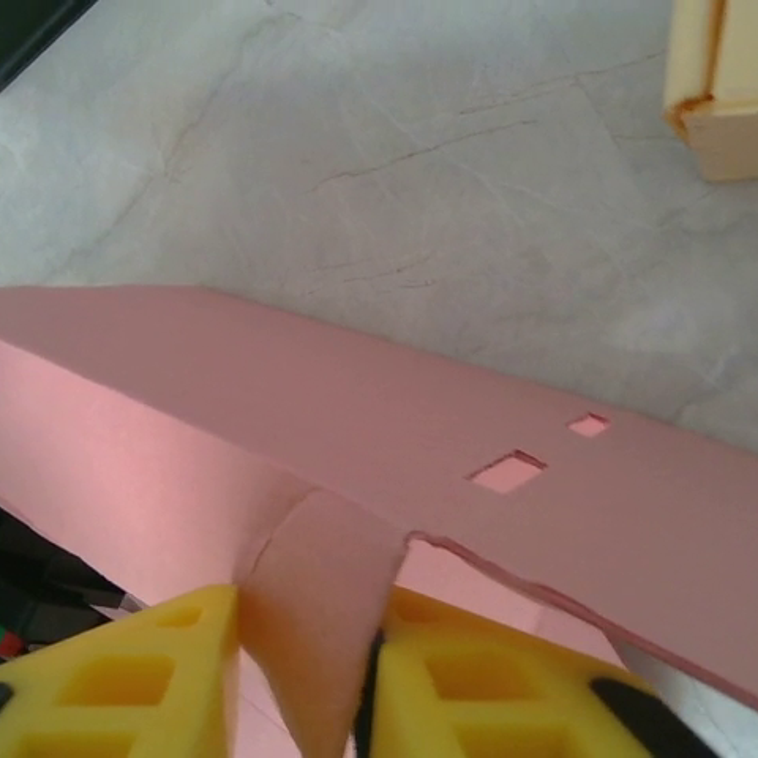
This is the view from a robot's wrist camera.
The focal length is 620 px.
Input: I need to know whether the paper box at x=731, y=93 is less than 20cm from the hand's fingertips.
Output: Yes
